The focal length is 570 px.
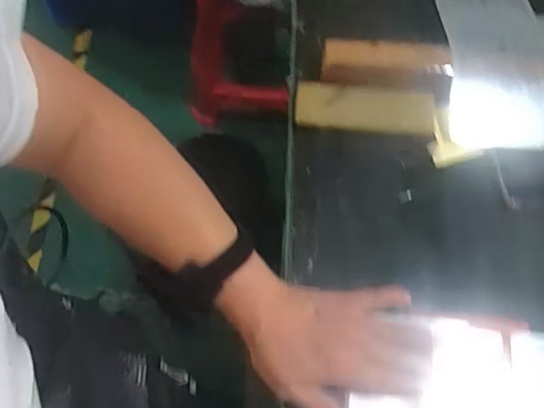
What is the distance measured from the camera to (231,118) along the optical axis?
152.7 cm

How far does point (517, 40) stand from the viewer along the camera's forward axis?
0.637 m

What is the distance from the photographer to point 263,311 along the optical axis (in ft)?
1.462

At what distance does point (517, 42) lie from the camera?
0.635m

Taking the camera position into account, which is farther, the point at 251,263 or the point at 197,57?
the point at 197,57

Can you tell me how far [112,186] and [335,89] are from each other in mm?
284

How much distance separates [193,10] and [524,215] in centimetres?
99.9

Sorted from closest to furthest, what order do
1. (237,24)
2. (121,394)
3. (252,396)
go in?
(121,394) < (252,396) < (237,24)

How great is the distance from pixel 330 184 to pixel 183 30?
942mm

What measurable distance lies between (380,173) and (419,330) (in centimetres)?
17.1

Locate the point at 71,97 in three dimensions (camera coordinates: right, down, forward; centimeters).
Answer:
(-13.2, -7.0, 37.7)

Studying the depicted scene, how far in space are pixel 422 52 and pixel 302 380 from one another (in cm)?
36.4

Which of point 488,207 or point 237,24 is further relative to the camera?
point 237,24

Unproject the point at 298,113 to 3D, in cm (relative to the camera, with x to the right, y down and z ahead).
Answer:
(2.8, -9.6, 60.2)

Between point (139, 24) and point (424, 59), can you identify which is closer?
point (424, 59)

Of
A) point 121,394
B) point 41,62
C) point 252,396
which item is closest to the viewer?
point 41,62

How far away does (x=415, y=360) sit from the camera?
0.460 m

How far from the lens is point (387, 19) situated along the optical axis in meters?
0.740

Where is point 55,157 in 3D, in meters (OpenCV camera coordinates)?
(-0.152, -0.032, 0.402)

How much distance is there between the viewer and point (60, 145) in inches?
15.51

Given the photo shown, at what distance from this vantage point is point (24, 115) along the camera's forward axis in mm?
331

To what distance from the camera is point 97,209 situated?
1.395ft

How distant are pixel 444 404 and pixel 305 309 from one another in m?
0.133
